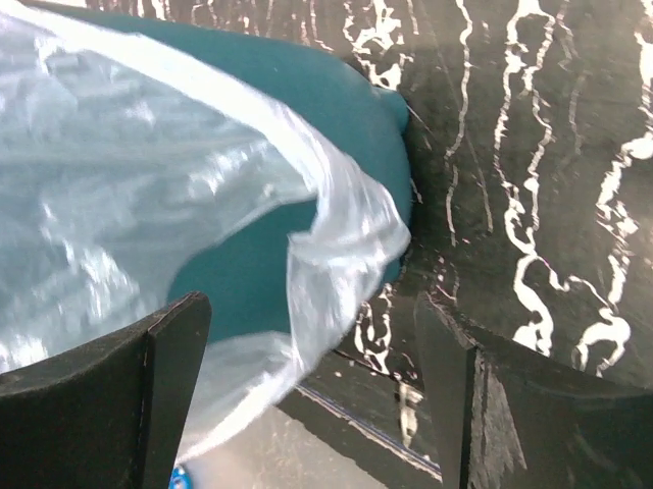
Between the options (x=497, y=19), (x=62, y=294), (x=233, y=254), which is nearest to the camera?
(x=62, y=294)

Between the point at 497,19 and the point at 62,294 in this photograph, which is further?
the point at 497,19

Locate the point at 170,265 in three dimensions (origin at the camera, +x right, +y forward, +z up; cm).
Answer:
(-5.5, 15.6, -0.7)

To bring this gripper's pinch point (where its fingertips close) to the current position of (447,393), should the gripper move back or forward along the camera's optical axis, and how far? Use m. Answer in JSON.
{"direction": "back", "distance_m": 0.040}

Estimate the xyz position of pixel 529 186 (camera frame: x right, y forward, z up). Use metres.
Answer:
(0.118, 0.255, 0.033)

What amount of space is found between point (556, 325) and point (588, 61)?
147mm

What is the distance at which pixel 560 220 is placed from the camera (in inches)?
9.70

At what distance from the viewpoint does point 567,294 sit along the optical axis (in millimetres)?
253

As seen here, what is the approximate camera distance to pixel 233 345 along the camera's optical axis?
0.595 ft

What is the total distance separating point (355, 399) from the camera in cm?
42.8

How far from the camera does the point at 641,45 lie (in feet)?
0.660

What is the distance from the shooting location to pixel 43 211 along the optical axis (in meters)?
0.139

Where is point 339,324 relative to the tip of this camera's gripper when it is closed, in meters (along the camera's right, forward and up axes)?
(0.012, 0.046, -0.016)

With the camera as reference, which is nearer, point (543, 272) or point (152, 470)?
point (152, 470)

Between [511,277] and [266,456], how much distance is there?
0.474 meters

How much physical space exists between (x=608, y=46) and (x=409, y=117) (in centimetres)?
12.3

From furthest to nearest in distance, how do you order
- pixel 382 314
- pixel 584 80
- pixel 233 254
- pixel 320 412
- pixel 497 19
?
pixel 320 412
pixel 382 314
pixel 497 19
pixel 584 80
pixel 233 254

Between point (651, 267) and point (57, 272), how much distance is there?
26.1 cm

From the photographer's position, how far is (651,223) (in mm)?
214

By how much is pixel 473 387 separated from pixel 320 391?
402mm

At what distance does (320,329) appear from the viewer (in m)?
0.188

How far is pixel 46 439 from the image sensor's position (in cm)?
6.4

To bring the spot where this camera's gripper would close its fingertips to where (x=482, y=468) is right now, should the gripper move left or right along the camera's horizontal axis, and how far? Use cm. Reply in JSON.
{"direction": "right", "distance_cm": 3.6}

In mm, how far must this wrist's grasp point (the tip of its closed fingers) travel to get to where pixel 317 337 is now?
44

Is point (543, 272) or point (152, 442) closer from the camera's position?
point (152, 442)

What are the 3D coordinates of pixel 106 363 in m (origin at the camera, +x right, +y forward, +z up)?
(-0.043, 0.085, -0.023)

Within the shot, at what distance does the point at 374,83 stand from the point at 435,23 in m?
0.059
